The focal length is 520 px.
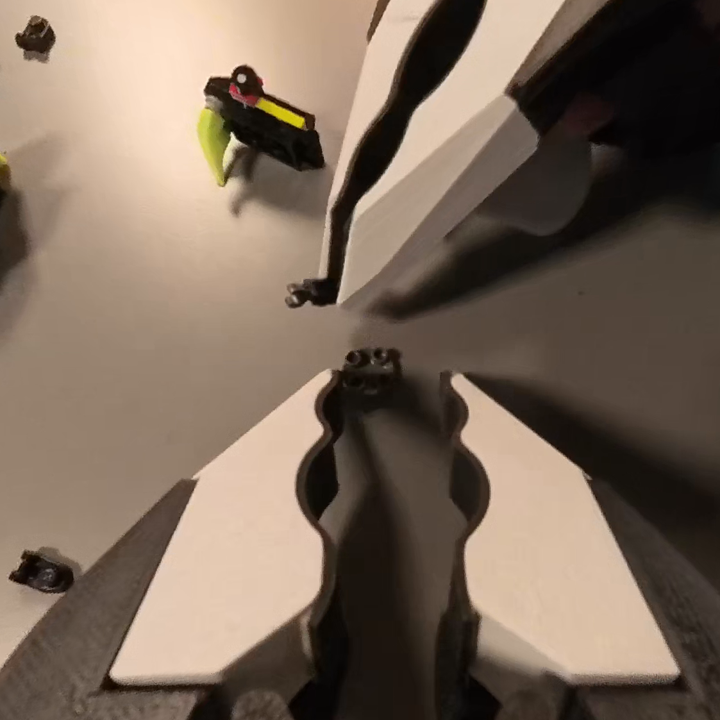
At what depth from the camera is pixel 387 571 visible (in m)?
0.132

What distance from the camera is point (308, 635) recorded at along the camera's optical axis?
65 mm

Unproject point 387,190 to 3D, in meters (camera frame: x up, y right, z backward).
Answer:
(0.038, 0.007, -0.128)

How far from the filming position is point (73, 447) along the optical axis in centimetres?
15.4

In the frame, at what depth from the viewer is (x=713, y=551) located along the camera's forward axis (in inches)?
5.01

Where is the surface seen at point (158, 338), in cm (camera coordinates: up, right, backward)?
(0.5, -6.1, -16.8)

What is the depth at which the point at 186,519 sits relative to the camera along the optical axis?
0.085m

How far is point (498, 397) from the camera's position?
151mm

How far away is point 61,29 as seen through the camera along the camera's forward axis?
226 millimetres

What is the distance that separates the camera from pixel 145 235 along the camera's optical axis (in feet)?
0.604

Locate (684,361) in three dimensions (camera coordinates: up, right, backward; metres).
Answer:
(-0.002, 0.100, -0.151)

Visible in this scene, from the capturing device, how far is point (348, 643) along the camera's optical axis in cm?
12.5

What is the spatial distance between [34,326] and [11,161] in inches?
2.62
